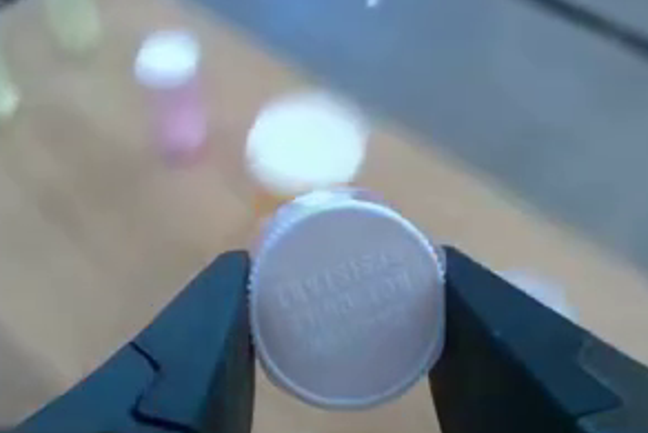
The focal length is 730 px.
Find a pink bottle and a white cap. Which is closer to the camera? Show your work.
Pink bottle: at (167, 56), depth ~ 31.7 cm
White cap: at (307, 145), depth ~ 28.0 cm
Compare the depths: 28.0 < 31.7
Answer: white cap
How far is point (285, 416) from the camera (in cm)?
28.5
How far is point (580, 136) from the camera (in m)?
1.61
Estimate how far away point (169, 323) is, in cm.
8.0
